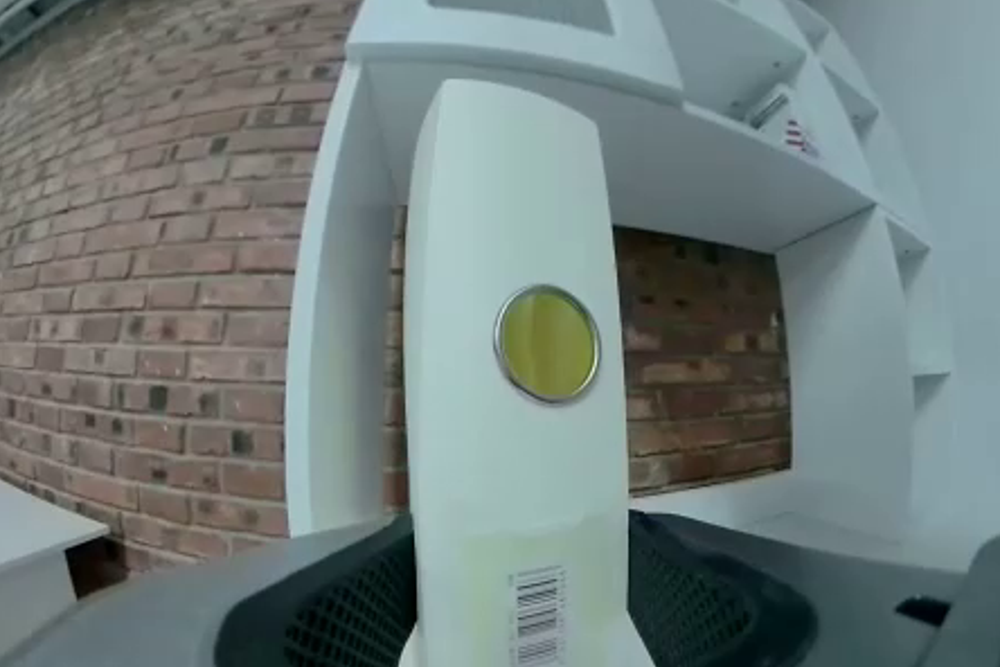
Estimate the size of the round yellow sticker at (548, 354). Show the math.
True span: about 2.9 cm
Edge pixels: (548, 285), (548, 402)
Span in pixels = 402 - 285 = 117 px
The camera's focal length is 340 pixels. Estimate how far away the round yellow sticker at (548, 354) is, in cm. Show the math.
Distance = focal length * true span / span in pixels = 340 * 2.9 / 117 = 8.4 cm
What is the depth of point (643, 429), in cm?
53.9
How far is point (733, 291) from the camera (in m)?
0.61
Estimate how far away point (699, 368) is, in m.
0.57
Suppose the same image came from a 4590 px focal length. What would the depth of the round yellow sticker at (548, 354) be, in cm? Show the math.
Distance = focal length * true span / span in pixels = 4590 * 2.9 / 117 = 113.8 cm
